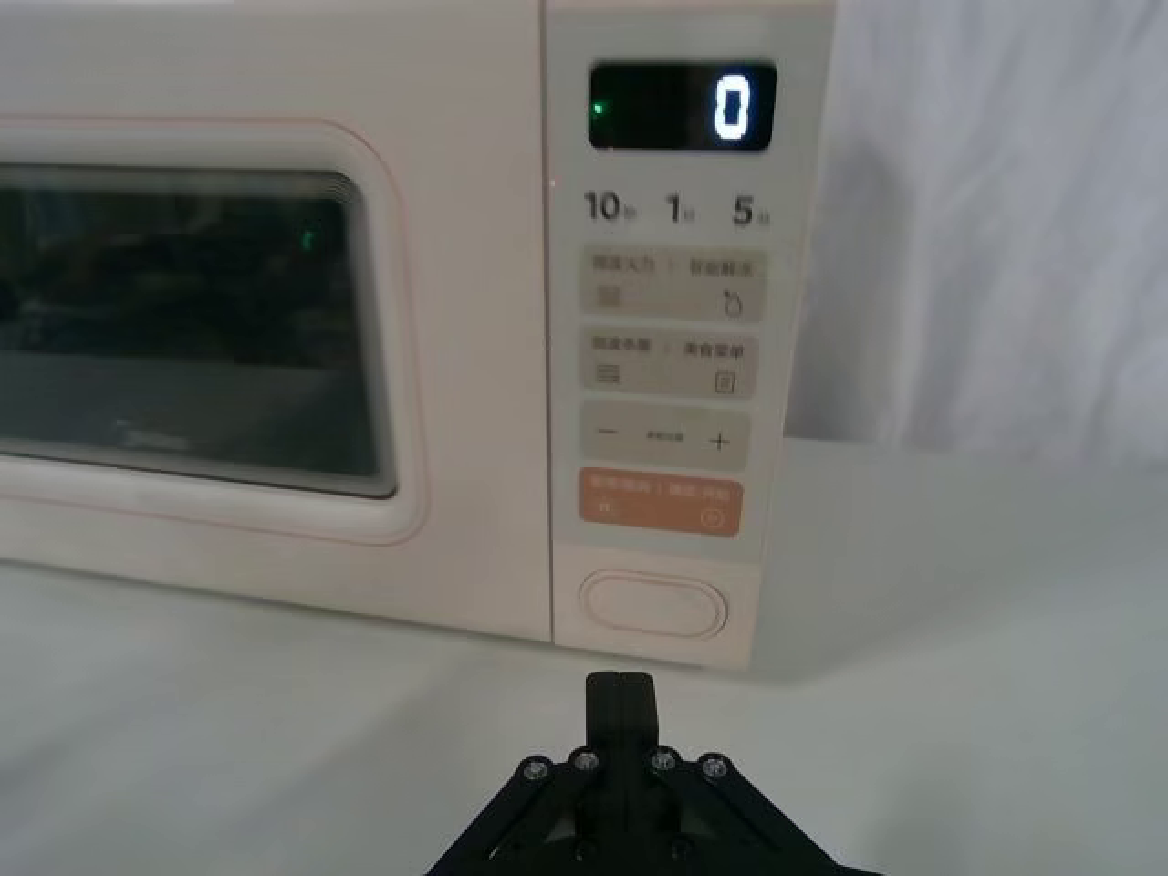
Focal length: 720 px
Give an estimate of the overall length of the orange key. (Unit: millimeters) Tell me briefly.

Looks like 58 mm.

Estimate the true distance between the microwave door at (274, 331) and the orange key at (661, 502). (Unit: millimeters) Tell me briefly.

Close to 158 mm.

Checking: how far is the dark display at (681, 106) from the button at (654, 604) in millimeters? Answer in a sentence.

It comes to 177 mm.

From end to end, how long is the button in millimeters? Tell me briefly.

Probably 58 mm.

